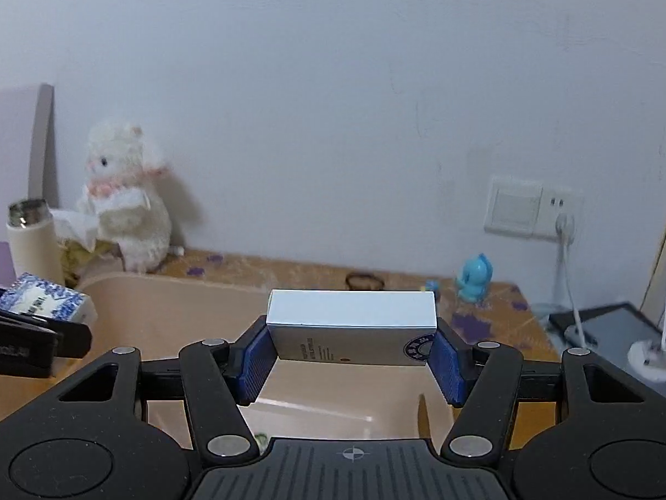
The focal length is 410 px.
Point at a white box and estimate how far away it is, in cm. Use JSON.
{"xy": [338, 327], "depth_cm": 11.7}
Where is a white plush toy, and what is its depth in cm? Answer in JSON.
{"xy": [124, 164], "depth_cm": 51.0}
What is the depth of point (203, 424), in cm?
6.2
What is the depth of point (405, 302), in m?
0.123
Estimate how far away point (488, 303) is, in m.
0.584
